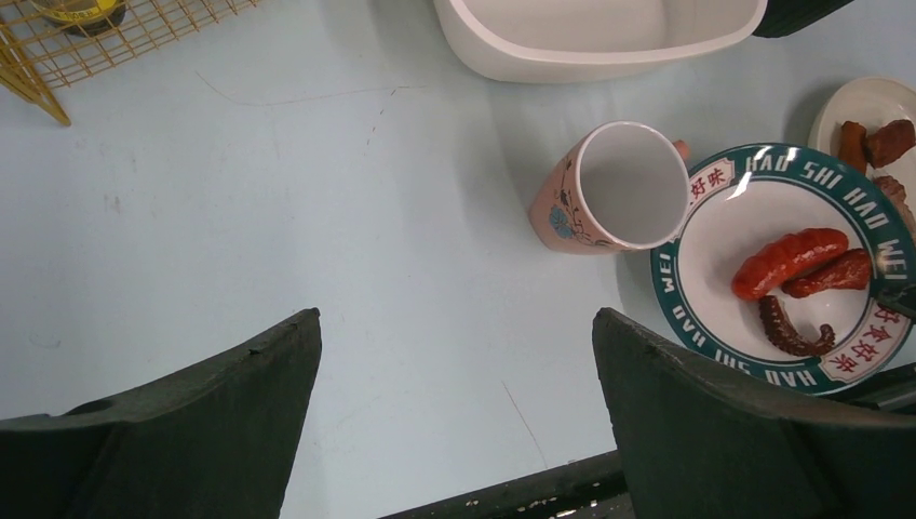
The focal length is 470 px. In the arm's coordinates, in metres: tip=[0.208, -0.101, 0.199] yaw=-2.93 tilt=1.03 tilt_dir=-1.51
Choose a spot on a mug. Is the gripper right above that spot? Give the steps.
Mug: pixel (611, 202)
Going straight down, the gripper lands at: (394, 324)
Gap right in the picture: about 0.162 m
Gap up in the picture: about 0.092 m
Picture right, in the arm's axes = (cos(yaw), sin(yaw)) = (cos(-2.93), sin(-2.93)) = (-0.978, -0.210)
Picture up, in the arm's axes = (-sin(yaw), cos(yaw)) = (0.210, -0.978)
Move = gap right * picture right + gap up * picture up = 0.162 * (-0.978, -0.210) + 0.092 * (0.210, -0.978) = (-0.139, -0.124) m
Goal = tip + move = (0.208, -0.101) + (-0.139, -0.124) = (0.069, -0.225) m
Length of the move = sqrt((-0.139)^2 + (-0.124)^2) = 0.186 m
Lined up (within 0.02 m)? 0.186 >= 0.02, so no
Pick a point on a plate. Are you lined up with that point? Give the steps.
Plate: pixel (771, 189)
Going straight down, the gripper lands at: (394, 324)
Gap right in the picture: about 0.313 m
Gap up in the picture: about 0.112 m
Picture right, in the arm's axes = (cos(yaw), sin(yaw)) = (cos(-2.93), sin(-2.93)) = (-0.978, -0.210)
Picture up, in the arm's axes = (-sin(yaw), cos(yaw)) = (0.210, -0.978)
Move = gap right * picture right + gap up * picture up = 0.313 * (-0.978, -0.210) + 0.112 * (0.210, -0.978) = (-0.283, -0.175) m
Goal = tip + move = (0.208, -0.101) + (-0.283, -0.175) = (-0.075, -0.276) m
Length of the move = sqrt((-0.283)^2 + (-0.175)^2) = 0.333 m
Lined up (within 0.02 m)? 0.333 >= 0.02, so no
